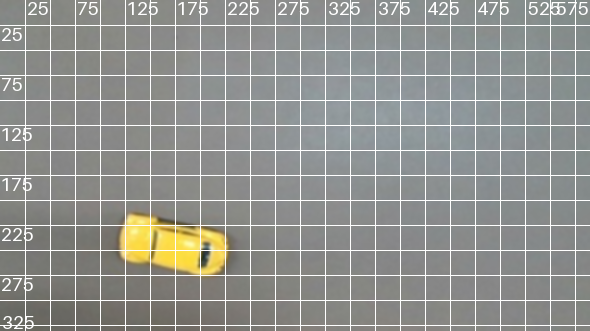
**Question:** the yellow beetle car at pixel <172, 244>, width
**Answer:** A grasp on the yellow beetle car at pixel <172, 244> requires a jaw opening of about 4.4cm.

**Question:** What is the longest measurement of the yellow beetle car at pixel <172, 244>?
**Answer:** The object referred to as the yellow beetle car at pixel <172, 244> is roughly 10.5cm long.

